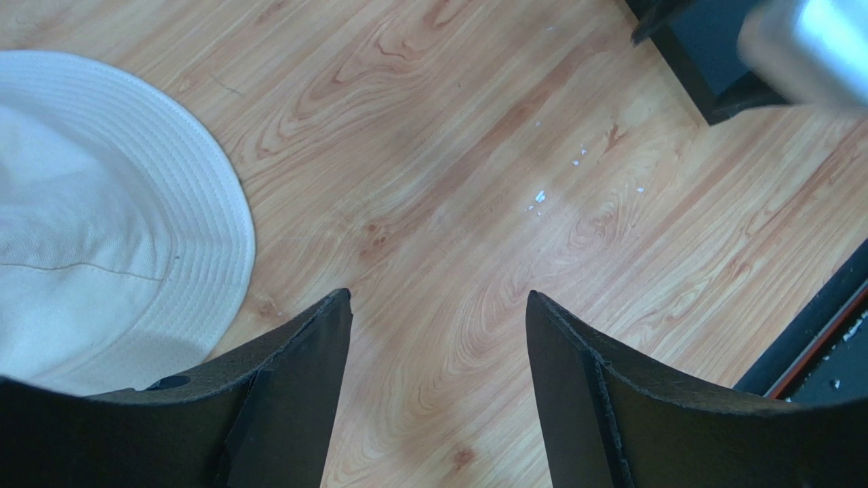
gripper advance needed to reach the cream hat near (92, 224) (cm): 6
the cream hat near (92, 224) lateral displacement relative to the gripper (cm; count right as positive): -17
